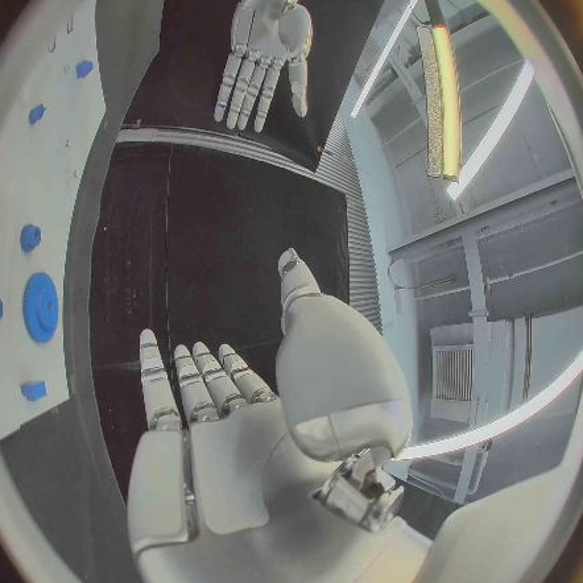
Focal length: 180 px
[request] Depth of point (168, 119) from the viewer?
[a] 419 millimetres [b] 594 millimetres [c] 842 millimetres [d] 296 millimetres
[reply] [b] 594 millimetres
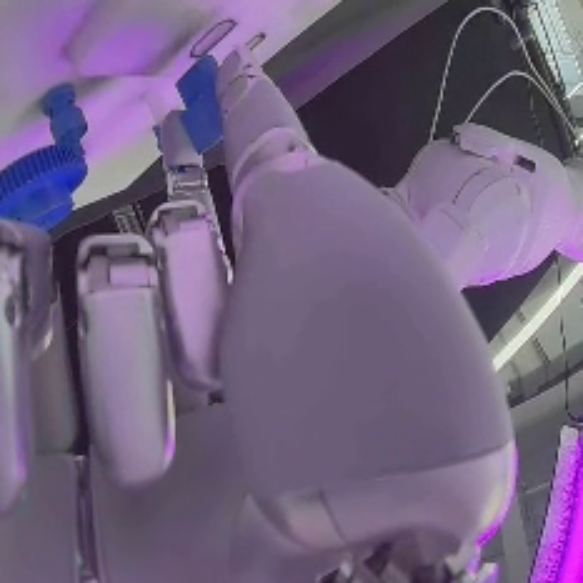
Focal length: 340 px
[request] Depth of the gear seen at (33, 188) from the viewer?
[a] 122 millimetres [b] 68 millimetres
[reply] [a] 122 millimetres
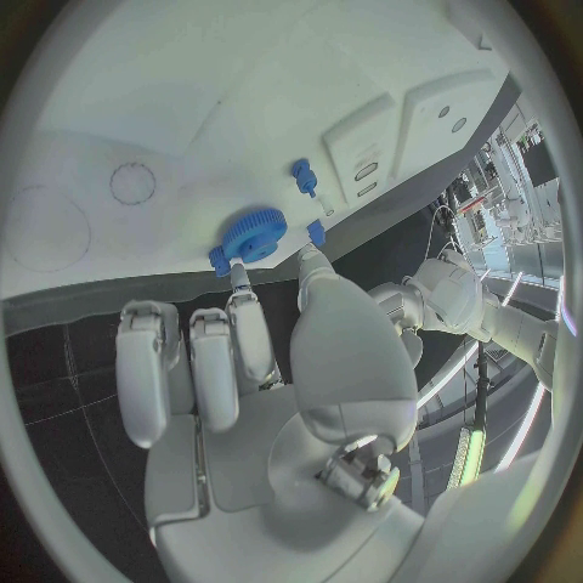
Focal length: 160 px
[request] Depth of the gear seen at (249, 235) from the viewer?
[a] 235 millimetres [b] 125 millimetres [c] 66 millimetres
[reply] [b] 125 millimetres
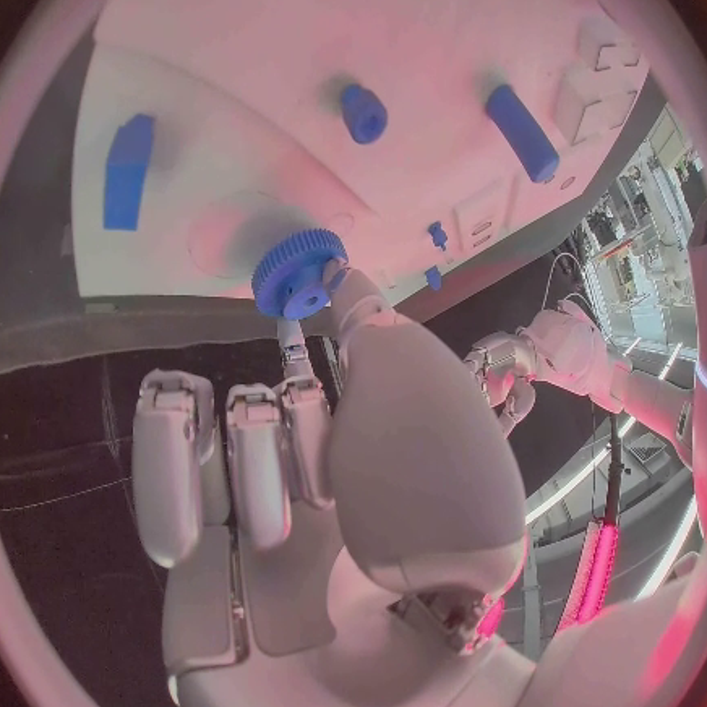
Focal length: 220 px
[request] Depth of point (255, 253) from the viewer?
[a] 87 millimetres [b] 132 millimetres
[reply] [b] 132 millimetres
